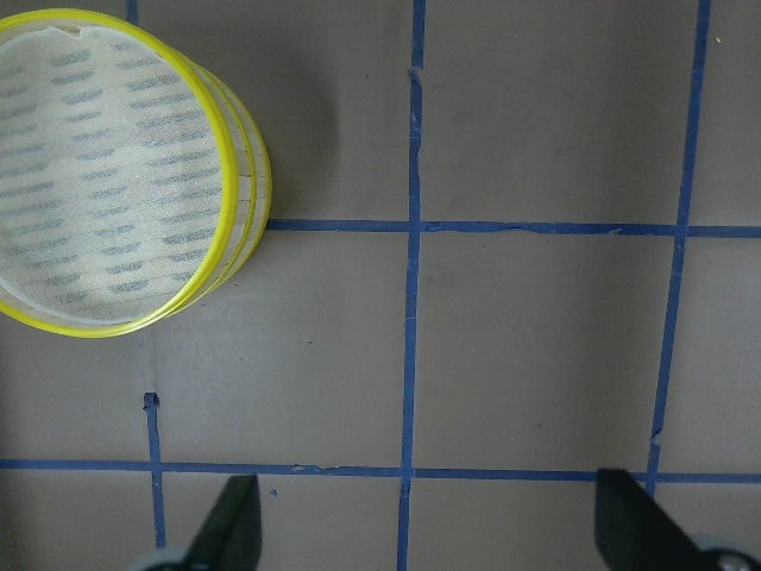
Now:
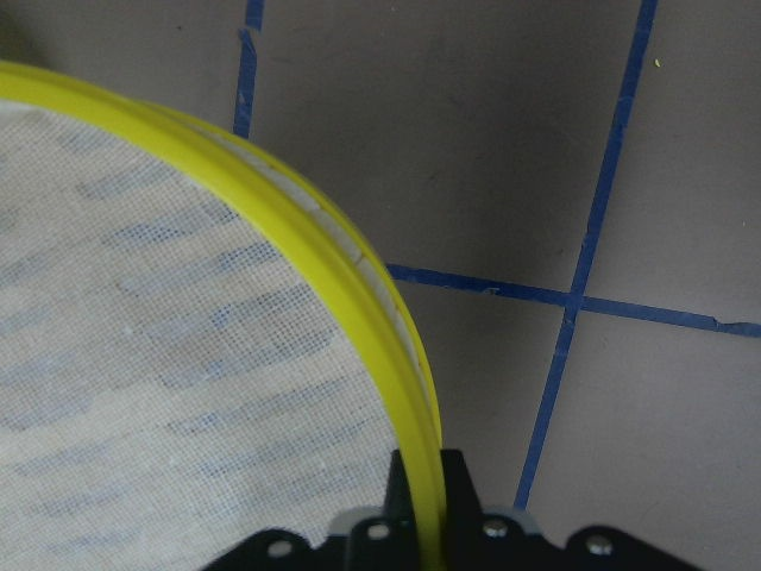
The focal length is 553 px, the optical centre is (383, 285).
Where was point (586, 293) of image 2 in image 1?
[690, 223]
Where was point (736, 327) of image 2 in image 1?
out of view
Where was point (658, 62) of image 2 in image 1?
[718, 39]
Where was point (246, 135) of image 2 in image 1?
[419, 143]
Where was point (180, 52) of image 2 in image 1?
[368, 93]
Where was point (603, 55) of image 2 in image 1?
[675, 42]
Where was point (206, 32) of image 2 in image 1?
[385, 76]
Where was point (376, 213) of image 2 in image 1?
[519, 185]
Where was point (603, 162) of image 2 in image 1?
[688, 120]
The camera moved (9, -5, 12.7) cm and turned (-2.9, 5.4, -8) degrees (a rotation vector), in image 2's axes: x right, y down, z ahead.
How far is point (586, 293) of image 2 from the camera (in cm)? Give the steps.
In image 1: (690, 223)
Lens distortion: small
Without the rotation = (690, 223) rotated by (2.9, -5.4, 8) degrees = (634, 236)
Disparity in y = 236 − 293 = -57 px
Pixels from centre = 236 − 285 = -49 px
Depth = (focal length × move down − pixels from centre × move ahead) / disparity = (553 × (-5) − (-49) × 12.7) / (-57) = (-2765 − (-622.3)) / (-57) = -2142.7 / (-57) = 37.6 cm
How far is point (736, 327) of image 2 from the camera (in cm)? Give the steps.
In image 1: out of view, so can't triangulate
Depth by eye ≈ 38.4 cm
